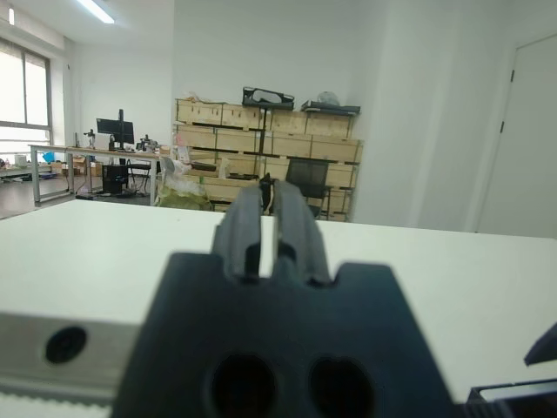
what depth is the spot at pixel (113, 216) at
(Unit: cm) about 61.2 centimetres
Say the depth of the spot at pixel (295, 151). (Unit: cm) about 248.5 centimetres
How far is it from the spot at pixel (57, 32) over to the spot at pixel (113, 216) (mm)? about 4820 millimetres
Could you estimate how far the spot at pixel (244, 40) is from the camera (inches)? about 105.1 inches
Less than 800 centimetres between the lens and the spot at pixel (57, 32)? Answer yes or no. yes
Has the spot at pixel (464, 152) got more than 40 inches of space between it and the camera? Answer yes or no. yes
